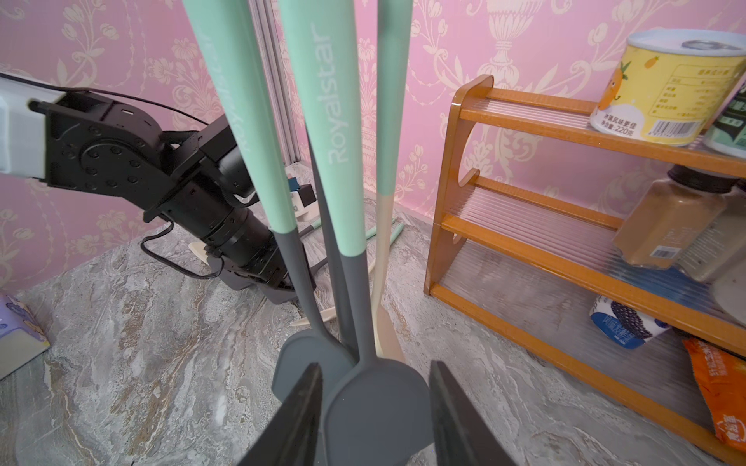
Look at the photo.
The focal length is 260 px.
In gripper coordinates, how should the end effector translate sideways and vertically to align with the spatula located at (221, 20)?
1.6 inches left; 4.1 inches up

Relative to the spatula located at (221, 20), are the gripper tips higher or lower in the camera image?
lower

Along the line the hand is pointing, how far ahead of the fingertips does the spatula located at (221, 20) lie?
0.8 inches

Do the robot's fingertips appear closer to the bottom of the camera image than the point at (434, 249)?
yes

